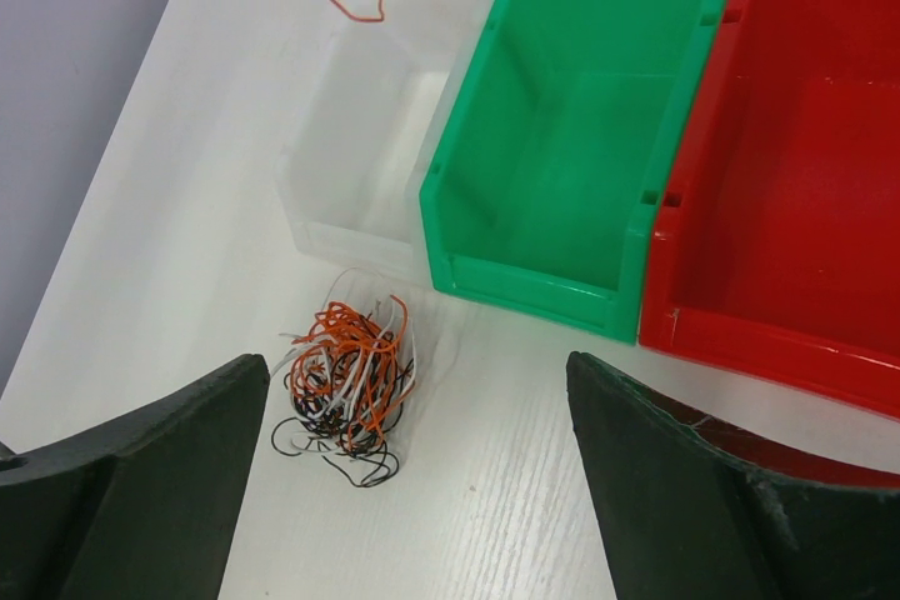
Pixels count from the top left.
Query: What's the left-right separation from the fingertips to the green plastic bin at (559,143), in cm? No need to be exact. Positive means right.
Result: 9
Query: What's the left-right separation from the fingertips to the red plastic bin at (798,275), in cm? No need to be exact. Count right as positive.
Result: 19
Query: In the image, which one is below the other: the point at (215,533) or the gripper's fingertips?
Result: the point at (215,533)
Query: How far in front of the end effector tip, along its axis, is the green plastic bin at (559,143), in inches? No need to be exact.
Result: 9
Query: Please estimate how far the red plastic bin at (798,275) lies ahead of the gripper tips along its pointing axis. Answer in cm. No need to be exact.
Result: 9
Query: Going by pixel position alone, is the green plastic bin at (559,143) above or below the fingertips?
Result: above
